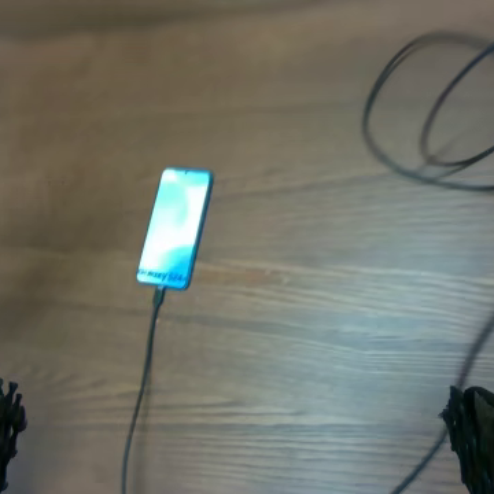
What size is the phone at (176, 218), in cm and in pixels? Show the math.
Physical size ≈ 15.8 cm
Edges: (161, 285), (188, 169)
Size in the image = √((188 - 161)² + (285 - 169)²) = 119 px
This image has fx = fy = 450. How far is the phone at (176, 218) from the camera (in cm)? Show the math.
Depth = focal length · physical size / size in the image = 450 · 15.8 / 119 = 59.7 cm
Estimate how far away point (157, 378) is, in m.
0.543
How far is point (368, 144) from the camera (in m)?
0.537
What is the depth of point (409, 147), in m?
0.521
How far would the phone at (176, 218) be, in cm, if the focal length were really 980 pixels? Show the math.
Depth = focal length · physical size / size in the image = 980 · 15.8 / 119 = 130.1 cm
